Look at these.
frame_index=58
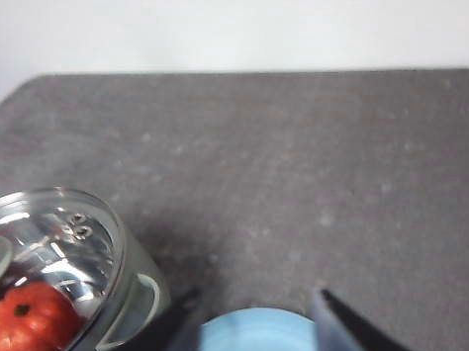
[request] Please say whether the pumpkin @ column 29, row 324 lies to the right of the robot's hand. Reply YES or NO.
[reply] NO
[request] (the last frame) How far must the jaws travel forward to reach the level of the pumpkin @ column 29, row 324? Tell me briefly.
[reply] About 22.3 centimeters, forward only.
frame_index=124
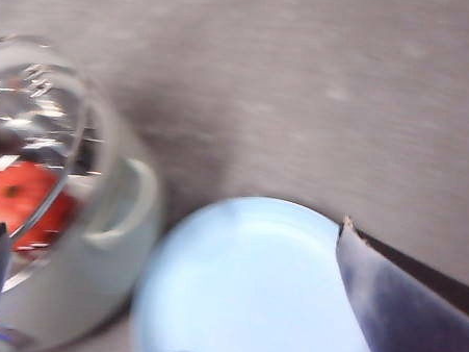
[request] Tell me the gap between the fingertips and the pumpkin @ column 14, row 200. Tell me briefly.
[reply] 30.9 centimeters from the fingertips.
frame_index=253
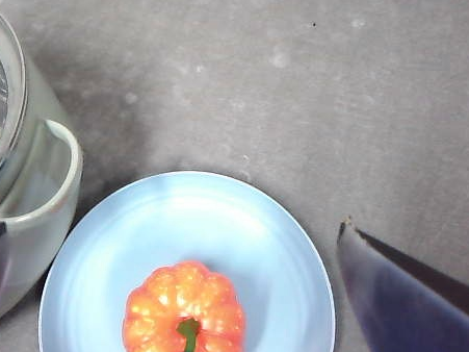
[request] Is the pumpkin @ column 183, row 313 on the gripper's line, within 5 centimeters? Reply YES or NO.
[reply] NO
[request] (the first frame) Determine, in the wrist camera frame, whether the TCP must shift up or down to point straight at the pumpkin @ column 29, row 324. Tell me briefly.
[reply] Needs to go down.
